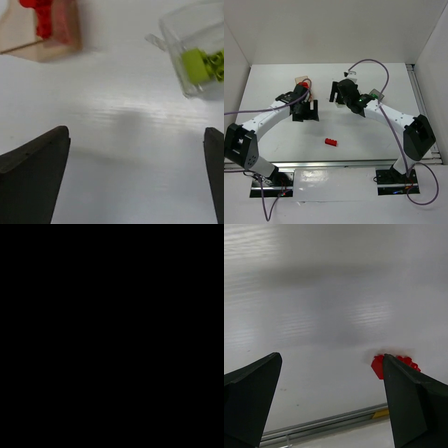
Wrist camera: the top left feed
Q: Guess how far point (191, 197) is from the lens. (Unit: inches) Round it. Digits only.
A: 12
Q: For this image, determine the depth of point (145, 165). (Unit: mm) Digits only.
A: 319
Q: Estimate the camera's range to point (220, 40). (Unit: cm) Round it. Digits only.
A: 29
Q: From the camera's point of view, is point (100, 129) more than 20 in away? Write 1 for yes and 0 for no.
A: 0
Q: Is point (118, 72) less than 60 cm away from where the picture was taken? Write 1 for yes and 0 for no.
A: 1
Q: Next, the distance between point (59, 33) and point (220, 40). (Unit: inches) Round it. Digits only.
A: 7
